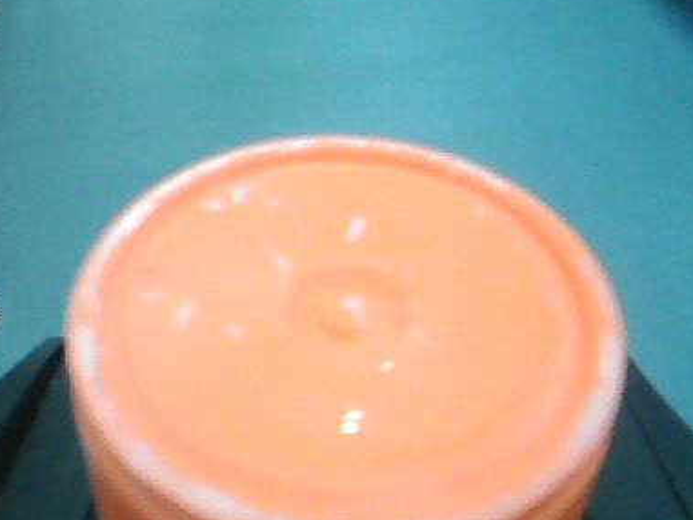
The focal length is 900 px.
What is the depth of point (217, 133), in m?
1.89
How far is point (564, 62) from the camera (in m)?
2.12
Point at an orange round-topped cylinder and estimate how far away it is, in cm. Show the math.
Location: (346, 350)
Edges: (71, 374), (622, 374)
Size in pixels = 622 - 71 = 551 px
Physical size ~ 4.7 cm
Distance = focal length * physical size / size in pixels = 900 * 4.7 / 551 = 7.7 cm
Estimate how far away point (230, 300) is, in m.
0.08
